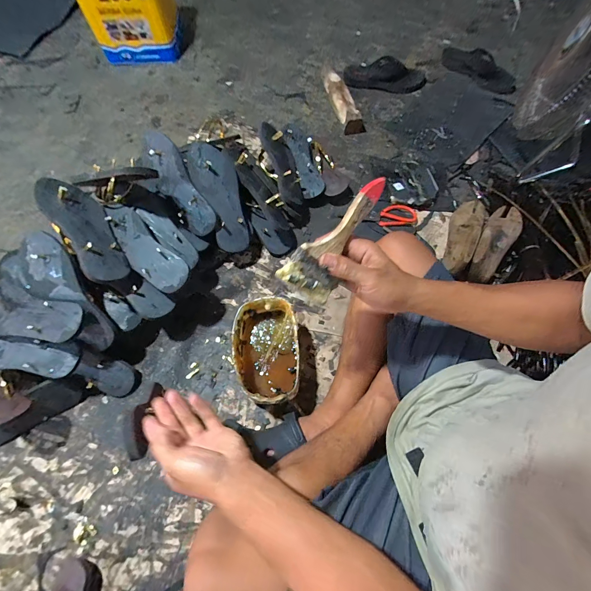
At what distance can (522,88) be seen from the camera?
3.025ft

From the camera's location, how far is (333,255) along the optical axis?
34.5 cm

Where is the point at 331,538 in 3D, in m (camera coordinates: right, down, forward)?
(0.037, 0.246, 0.294)

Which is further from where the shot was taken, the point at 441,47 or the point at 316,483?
the point at 441,47

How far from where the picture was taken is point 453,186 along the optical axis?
826 millimetres

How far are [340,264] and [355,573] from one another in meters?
0.305

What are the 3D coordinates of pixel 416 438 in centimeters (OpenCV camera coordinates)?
(18.3, 21.6, 43.8)

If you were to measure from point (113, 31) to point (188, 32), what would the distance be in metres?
0.247

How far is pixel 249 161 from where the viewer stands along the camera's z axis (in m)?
0.748

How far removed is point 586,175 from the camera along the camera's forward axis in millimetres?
824

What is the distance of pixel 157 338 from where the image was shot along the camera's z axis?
669mm

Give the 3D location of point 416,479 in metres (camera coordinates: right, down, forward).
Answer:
(0.164, 0.249, 0.390)

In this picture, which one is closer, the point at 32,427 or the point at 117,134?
the point at 32,427

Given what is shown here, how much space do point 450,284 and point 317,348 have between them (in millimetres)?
359

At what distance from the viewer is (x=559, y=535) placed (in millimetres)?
175

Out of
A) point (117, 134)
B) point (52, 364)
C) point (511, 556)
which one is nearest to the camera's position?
point (511, 556)

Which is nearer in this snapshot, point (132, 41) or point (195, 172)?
point (195, 172)

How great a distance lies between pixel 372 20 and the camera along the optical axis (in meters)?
1.091

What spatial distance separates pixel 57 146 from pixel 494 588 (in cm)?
129.3

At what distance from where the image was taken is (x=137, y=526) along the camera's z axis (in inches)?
20.87

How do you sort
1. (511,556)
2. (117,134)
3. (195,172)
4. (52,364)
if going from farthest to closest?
(117,134) → (195,172) → (52,364) → (511,556)

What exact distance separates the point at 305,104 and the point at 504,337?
3.018 feet

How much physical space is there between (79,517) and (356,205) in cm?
71.1
